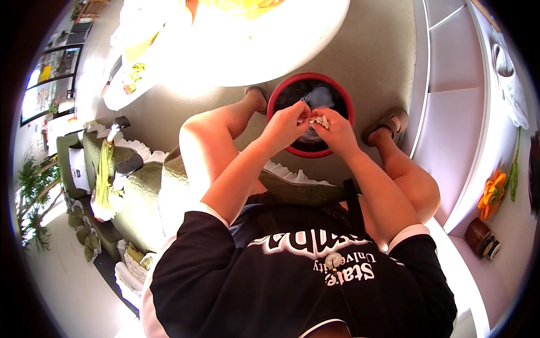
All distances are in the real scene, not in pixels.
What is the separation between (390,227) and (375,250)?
10.0 centimetres

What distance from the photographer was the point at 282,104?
0.472 metres

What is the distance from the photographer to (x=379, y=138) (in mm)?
552

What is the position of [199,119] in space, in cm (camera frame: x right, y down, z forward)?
(-18.4, -12.6, 35.6)

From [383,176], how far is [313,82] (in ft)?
0.993

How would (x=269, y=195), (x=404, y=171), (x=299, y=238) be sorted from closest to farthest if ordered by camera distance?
(x=299, y=238) < (x=404, y=171) < (x=269, y=195)

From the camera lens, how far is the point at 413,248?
0.202m

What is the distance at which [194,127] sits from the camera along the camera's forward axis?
34.4 cm

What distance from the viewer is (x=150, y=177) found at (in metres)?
0.608

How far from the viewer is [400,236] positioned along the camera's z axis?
242 millimetres

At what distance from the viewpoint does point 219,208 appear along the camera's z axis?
12.14 inches

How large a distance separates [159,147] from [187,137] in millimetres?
696

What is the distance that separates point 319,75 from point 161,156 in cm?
81.0

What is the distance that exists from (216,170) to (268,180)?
0.668 ft

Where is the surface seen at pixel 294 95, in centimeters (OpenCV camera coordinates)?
(4.5, -22.7, 46.7)

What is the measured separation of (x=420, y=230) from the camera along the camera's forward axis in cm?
22.4

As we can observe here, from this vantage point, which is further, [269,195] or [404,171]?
[269,195]

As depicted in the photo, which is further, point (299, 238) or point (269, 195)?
point (269, 195)

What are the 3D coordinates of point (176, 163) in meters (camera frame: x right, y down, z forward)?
(-0.354, -0.035, 0.527)

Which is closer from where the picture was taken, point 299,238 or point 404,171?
point 299,238

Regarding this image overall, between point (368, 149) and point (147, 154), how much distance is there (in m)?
1.103

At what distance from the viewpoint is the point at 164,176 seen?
51.7cm

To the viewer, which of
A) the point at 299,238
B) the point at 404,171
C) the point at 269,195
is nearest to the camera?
the point at 299,238
